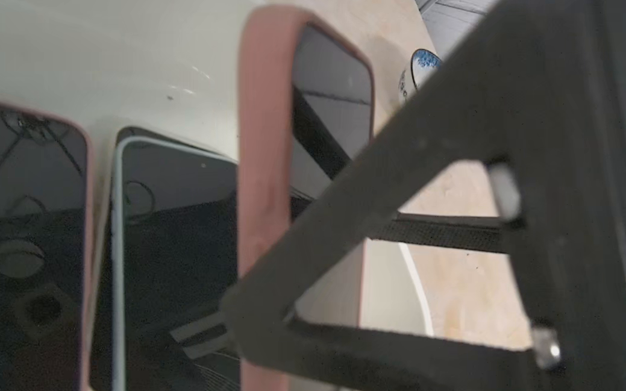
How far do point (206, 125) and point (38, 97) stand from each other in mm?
88

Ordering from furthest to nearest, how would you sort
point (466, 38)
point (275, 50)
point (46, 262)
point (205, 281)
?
point (205, 281)
point (46, 262)
point (275, 50)
point (466, 38)

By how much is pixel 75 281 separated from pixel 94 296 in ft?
0.035

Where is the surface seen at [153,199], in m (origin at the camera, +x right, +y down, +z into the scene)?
(-0.083, 0.004, 0.254)

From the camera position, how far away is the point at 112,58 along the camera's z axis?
286 mm

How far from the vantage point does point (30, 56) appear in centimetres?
26.3

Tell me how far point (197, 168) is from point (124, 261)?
0.229 ft

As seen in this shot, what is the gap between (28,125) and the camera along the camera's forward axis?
0.241 m

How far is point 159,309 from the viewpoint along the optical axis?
232mm

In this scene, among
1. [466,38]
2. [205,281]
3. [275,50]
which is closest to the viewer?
[466,38]

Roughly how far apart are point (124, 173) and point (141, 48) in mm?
82

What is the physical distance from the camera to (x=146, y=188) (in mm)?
254

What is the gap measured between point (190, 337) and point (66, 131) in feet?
0.383

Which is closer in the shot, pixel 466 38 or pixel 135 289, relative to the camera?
pixel 466 38

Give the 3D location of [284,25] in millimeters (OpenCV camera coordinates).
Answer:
(-5, -33, 92)

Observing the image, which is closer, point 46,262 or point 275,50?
point 275,50

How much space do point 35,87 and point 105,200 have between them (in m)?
0.066

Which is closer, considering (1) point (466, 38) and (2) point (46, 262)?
(1) point (466, 38)

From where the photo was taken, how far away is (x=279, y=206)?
95mm

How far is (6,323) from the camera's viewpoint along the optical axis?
0.204 metres

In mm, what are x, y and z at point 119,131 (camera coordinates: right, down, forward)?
(-104, -32, 272)

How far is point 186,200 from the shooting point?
0.864 ft

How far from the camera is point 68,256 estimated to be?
0.226 m
